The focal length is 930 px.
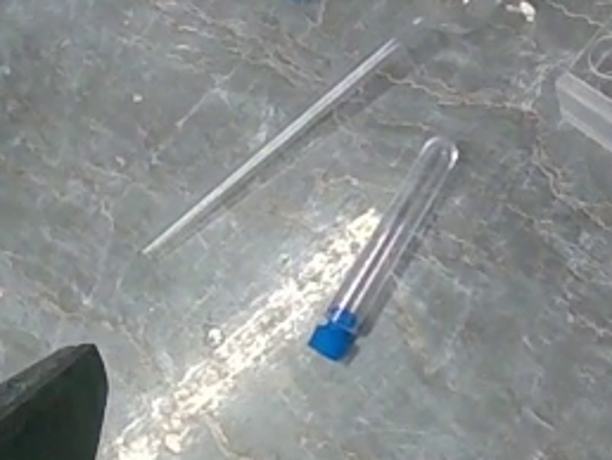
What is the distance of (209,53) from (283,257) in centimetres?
8.9

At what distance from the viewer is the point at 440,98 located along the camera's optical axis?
33.7cm

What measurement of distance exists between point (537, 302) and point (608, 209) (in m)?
0.04

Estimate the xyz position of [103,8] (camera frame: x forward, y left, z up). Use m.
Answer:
(0.392, 0.083, 0.091)

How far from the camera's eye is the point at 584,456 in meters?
0.30

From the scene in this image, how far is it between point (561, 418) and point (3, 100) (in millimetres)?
259

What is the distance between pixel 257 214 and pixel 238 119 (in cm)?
3.9

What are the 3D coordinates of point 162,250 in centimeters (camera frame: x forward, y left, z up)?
(36.0, 5.4, -0.8)

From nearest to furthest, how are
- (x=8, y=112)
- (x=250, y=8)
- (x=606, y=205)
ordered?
(x=606, y=205) < (x=250, y=8) < (x=8, y=112)

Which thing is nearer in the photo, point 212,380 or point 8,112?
point 212,380

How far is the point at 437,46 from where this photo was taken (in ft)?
1.12

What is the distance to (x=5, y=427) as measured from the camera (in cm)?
11.3

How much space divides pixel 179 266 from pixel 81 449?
216 mm

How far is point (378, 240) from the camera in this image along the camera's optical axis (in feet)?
1.09

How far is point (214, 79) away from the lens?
14.50 inches

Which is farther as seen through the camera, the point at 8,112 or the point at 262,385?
the point at 8,112

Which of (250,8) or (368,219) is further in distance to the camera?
(250,8)

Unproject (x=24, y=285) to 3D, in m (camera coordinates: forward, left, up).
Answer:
(0.376, 0.111, -0.022)

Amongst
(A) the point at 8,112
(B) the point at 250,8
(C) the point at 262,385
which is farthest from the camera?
(A) the point at 8,112

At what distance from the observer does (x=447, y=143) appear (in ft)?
1.09

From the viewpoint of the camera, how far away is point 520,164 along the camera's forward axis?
1.058ft

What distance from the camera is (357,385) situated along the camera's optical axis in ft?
1.06

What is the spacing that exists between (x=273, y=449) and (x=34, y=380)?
0.686 ft
